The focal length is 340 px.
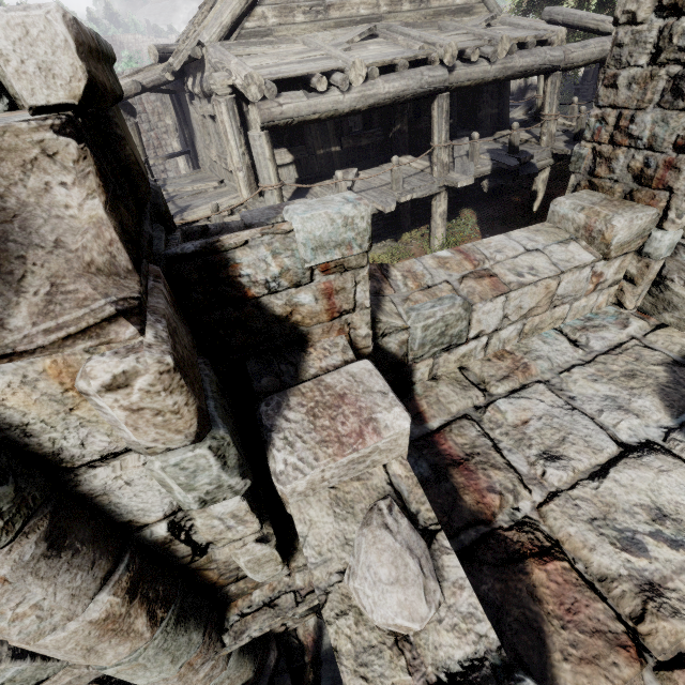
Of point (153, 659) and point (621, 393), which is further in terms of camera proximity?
point (621, 393)

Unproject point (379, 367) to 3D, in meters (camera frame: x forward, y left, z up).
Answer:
(3.26, -0.35, -0.24)

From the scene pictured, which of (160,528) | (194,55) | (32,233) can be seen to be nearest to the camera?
(32,233)

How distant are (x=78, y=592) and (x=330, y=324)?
1.77 metres

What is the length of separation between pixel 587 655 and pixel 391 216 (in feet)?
36.7

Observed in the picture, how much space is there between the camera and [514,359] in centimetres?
378

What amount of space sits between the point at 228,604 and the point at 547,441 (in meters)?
2.81

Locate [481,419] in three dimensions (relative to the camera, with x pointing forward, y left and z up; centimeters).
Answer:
(324, -131, -72)

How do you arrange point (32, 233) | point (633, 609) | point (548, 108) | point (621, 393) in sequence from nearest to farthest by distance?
point (32, 233) → point (633, 609) → point (621, 393) → point (548, 108)

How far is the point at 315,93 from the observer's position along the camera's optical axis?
705 centimetres

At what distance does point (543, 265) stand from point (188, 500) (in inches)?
148

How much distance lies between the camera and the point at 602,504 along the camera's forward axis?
2.56m

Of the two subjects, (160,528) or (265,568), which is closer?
(160,528)

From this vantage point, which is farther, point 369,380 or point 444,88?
point 444,88

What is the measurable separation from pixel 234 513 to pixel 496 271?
3.19 metres

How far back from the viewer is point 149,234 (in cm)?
175

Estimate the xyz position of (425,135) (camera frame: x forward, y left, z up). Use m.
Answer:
(10.80, -2.62, 6.53)

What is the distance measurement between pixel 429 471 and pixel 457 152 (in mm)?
10166

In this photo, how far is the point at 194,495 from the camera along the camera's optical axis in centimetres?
148

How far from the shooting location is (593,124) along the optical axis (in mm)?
3809

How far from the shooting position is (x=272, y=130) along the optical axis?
6.85 meters

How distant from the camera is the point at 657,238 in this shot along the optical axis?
3582 mm

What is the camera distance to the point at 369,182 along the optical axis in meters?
9.23
